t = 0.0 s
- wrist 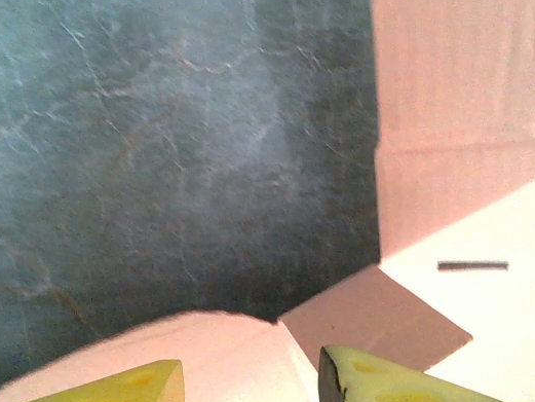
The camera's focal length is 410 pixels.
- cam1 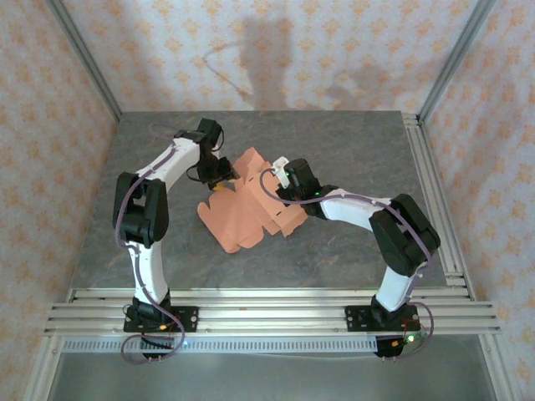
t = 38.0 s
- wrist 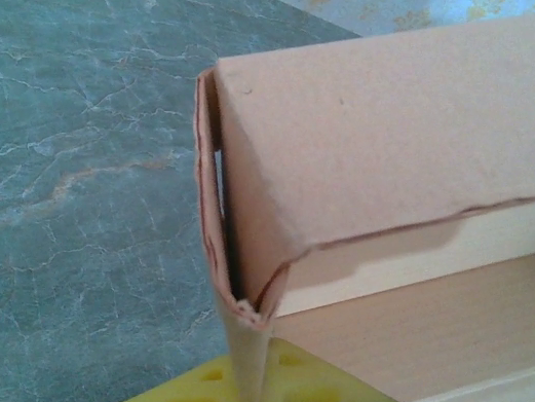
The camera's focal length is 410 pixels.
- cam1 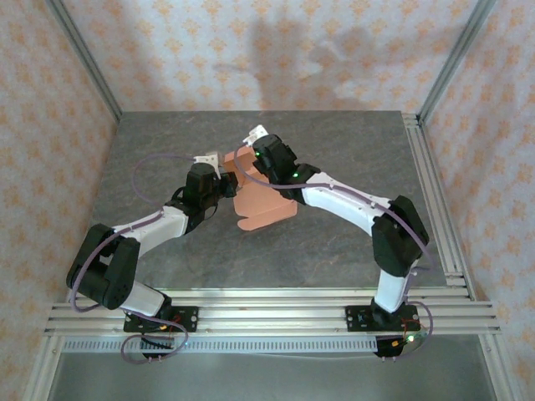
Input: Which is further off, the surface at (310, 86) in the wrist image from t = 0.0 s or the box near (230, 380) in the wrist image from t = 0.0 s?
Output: The box near (230, 380) in the wrist image from t = 0.0 s.
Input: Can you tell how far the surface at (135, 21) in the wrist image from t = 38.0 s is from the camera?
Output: About 31.9 cm.
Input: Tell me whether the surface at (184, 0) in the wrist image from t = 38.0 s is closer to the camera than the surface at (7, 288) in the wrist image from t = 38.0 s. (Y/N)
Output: N
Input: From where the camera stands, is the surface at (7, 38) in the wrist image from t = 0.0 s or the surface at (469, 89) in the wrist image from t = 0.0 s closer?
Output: That's the surface at (7, 38) in the wrist image from t = 0.0 s.
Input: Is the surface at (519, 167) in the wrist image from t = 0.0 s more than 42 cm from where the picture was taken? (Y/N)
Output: N
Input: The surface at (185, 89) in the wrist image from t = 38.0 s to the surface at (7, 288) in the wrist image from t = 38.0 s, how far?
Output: My estimate is 19.0 cm.
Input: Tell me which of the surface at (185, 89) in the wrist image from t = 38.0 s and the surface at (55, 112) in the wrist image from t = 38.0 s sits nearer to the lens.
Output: That's the surface at (55, 112) in the wrist image from t = 38.0 s.
